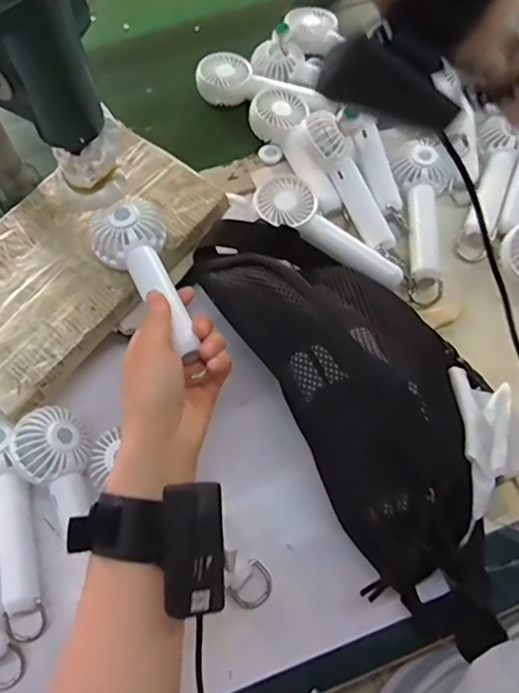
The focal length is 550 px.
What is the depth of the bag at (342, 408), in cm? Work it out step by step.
Endpoints: (233, 220), (478, 658)
True span ≈ 36.4 cm
Span in the image = sqrt((478 - 233)^2 + (658 - 220)^2) = 502 px
Depth = focal length * true span / span in the image = 550 * 36.4 / 502 = 39.9 cm
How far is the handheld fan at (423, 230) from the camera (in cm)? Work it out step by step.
Endpoints: (414, 139), (435, 304)
True span ≈ 14.7 cm
Span in the image = sqrt((435 - 414)^2 + (304 - 139)^2) = 166 px
Depth = focal length * true span / span in the image = 550 * 14.7 / 166 = 48.7 cm
